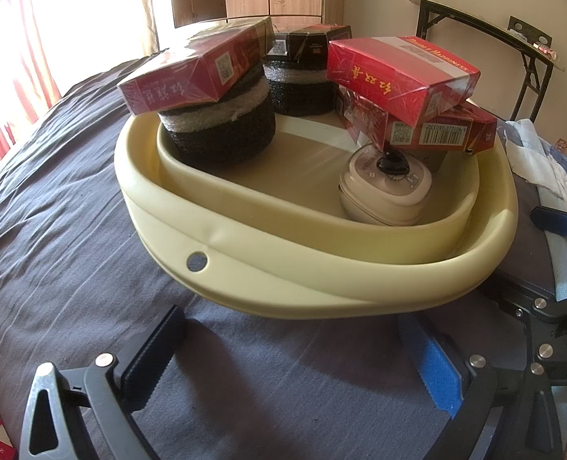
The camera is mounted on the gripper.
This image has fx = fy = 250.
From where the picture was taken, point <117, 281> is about 4.8 inches away.
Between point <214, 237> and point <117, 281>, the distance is 3.8 inches.
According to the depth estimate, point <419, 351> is 3.2 inches from the camera.
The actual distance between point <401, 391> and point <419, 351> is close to 0.8 inches.
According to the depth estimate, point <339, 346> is 3.9 inches from the camera.
